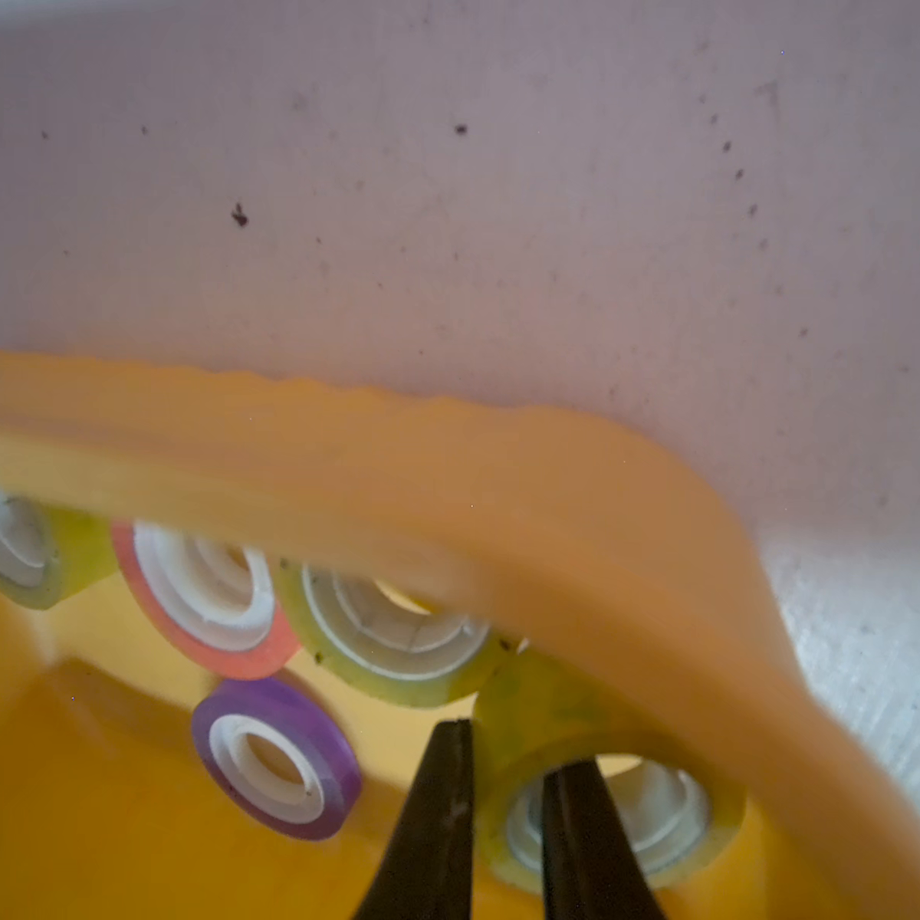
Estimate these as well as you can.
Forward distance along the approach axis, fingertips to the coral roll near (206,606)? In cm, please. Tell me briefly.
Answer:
The coral roll near (206,606) is 3.5 centimetres ahead.
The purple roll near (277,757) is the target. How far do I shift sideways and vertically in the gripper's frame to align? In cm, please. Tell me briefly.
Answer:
You'd move 7.8 centimetres to the left and 6.3 centimetres down.
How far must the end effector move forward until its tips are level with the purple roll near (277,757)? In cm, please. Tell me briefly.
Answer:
Approximately 4.3 centimetres.
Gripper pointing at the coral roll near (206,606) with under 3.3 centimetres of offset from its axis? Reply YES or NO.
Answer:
NO
